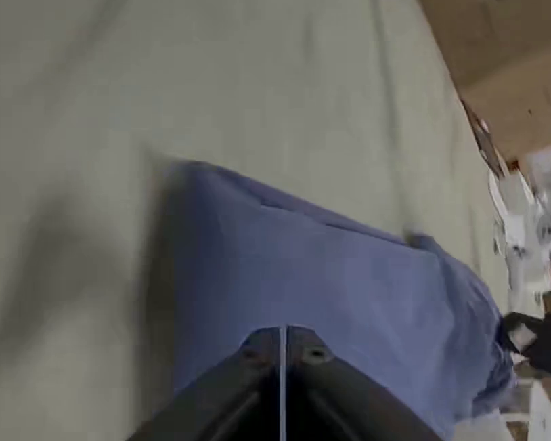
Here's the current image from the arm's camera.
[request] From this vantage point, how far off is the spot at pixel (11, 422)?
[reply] about 10.5 cm
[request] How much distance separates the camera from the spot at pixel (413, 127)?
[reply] about 45.9 cm
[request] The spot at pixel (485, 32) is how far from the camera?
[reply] about 77.5 cm
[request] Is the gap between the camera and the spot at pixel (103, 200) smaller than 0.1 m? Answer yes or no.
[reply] no
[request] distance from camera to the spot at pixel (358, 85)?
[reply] about 36.8 cm
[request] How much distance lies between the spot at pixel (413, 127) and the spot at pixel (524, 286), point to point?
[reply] about 52.1 cm
